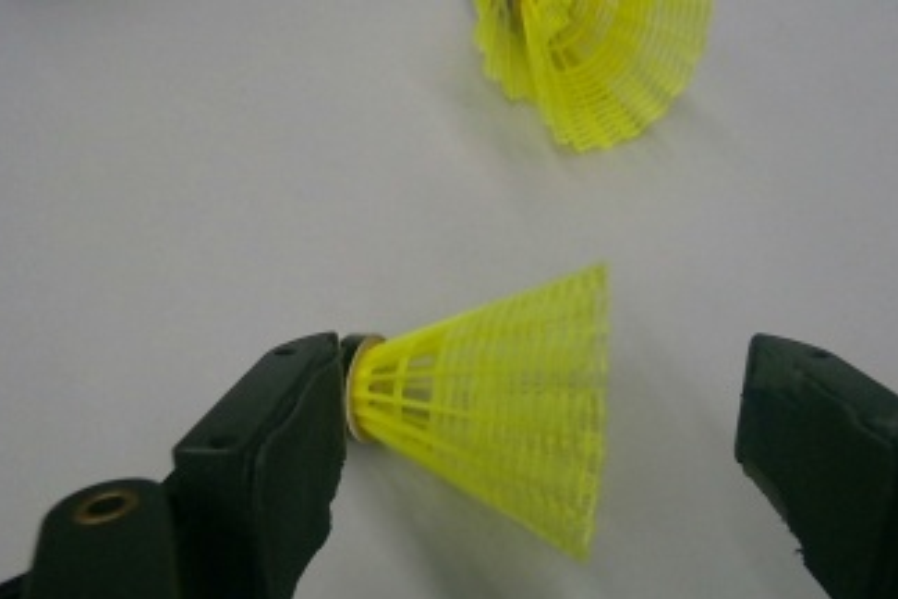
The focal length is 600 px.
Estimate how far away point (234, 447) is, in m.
0.066
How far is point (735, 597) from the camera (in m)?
0.147
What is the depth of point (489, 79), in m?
0.231
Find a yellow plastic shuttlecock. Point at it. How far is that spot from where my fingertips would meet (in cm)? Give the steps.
Where the fingertips would meet: at (537, 367), depth ~ 11.2 cm
Yellow plastic shuttlecock: at (586, 56), depth ~ 22.4 cm
Forward = object depth - fingertip depth = 22.4 - 11.2 = 11.2 cm
Right of the fingertips ~ 2.7 cm
Down from the fingertips ~ -10.9 cm
Straight-line distance = sqrt(forward**2 + right**2 + down**2) = sqrt(11.2**2 + 2.7**2 + (-10.9)**2) = 15.9 cm
